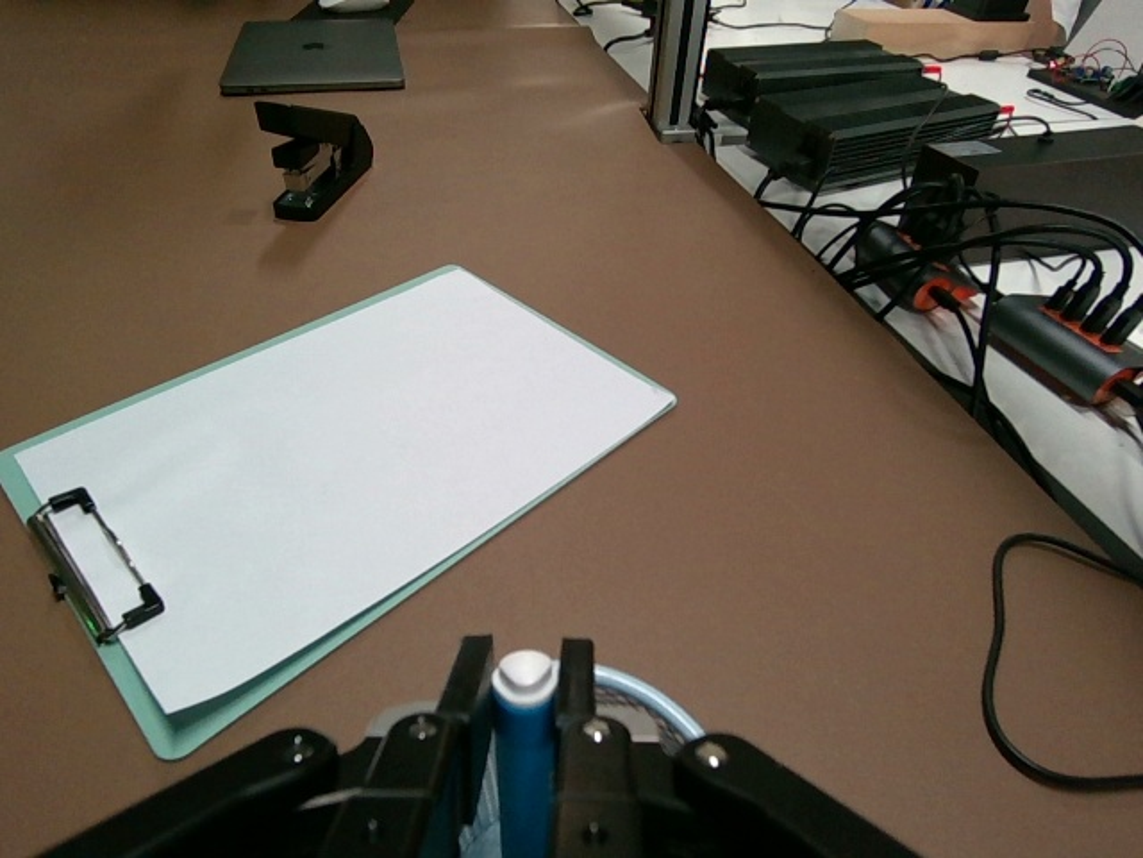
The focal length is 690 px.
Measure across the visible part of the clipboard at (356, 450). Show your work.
Real size ~ 28.2 cm
Opposite edges: (130, 582), (564, 330)
Size in pixels = sqrt((564 - 130)**2 + (582 - 330)**2) = 502 px
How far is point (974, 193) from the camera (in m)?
0.498
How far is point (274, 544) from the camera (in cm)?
32.4
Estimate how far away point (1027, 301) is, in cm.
48.6
